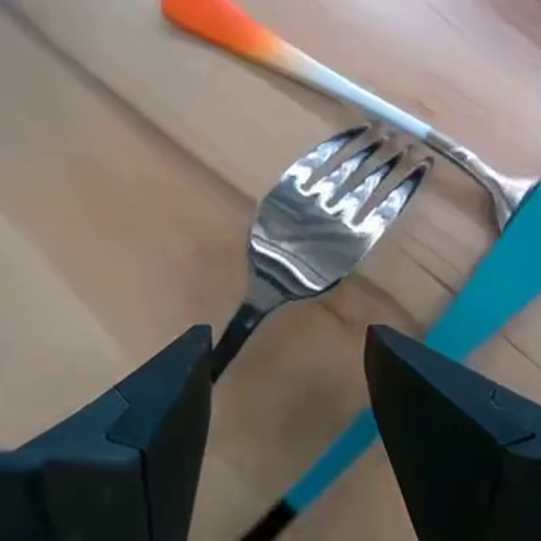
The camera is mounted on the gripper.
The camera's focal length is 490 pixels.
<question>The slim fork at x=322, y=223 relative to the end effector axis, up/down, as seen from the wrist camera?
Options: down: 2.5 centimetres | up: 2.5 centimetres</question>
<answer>up: 2.5 centimetres</answer>
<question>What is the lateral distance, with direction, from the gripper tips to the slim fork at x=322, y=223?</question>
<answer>right: 0.5 centimetres</answer>
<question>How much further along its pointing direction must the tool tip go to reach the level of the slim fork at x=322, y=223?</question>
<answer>1.5 centimetres</answer>
